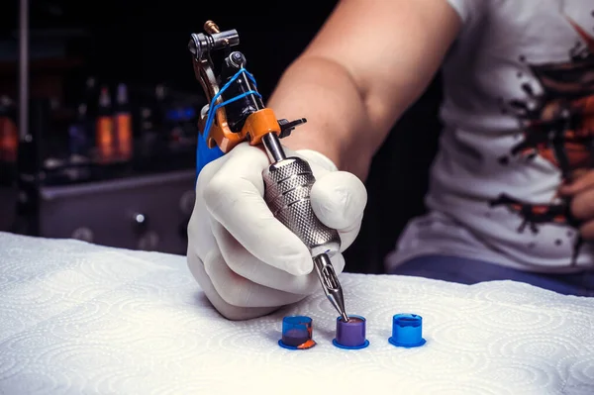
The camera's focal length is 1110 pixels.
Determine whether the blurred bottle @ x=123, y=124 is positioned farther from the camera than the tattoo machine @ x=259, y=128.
Yes
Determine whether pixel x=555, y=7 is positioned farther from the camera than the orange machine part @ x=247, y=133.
Yes
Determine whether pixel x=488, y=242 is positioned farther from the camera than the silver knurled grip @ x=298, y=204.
Yes
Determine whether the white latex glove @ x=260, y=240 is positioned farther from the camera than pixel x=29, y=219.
No
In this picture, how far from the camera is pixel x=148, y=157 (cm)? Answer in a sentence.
Along the camera's viewing axis, pixel x=148, y=157 is 125.1 cm out.
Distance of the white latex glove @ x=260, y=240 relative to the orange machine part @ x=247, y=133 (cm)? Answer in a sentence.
Measured point to point, the orange machine part @ x=247, y=133 and the white latex glove @ x=260, y=240 are 6.2 cm apart.
